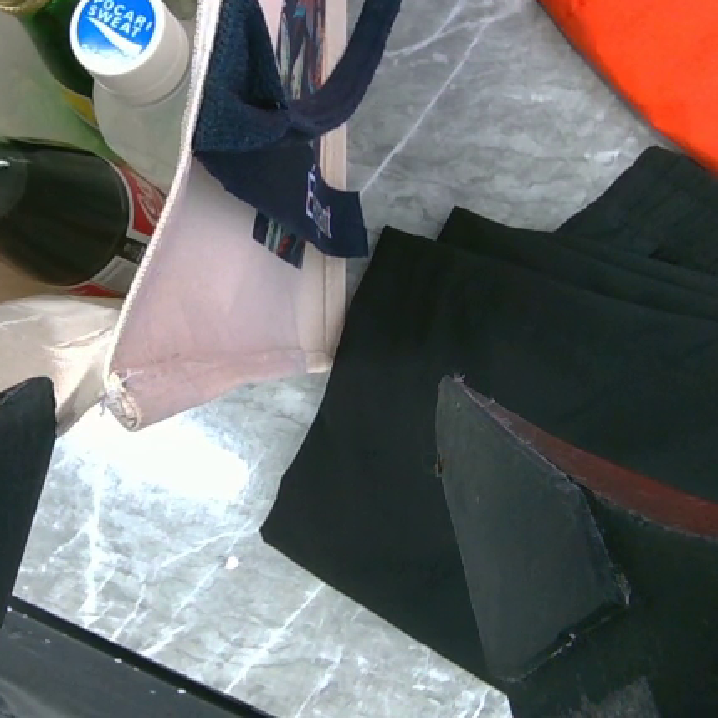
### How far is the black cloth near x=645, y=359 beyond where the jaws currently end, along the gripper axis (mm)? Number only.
102

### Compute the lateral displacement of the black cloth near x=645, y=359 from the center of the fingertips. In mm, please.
185 right

